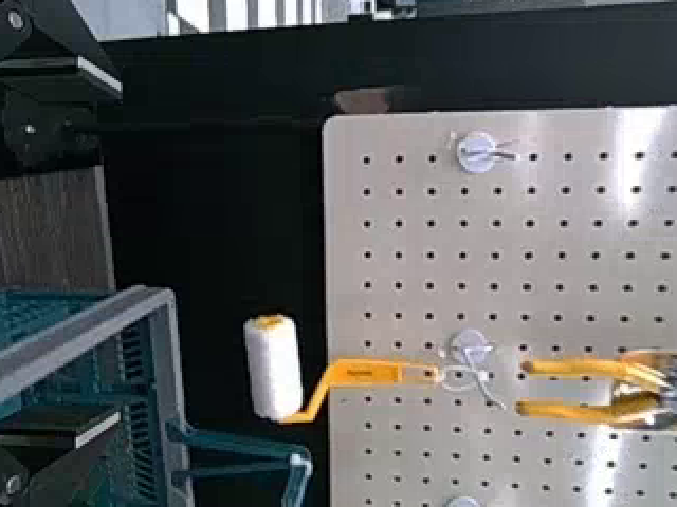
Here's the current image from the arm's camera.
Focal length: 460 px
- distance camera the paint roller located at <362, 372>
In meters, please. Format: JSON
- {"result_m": 0.388}
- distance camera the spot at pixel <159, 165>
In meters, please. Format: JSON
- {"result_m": 0.492}
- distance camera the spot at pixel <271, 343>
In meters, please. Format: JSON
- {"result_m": 0.369}
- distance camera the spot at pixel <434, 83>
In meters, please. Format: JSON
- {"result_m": 0.437}
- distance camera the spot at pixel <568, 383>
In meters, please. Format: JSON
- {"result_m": 0.428}
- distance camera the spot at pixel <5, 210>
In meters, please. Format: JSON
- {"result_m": 0.390}
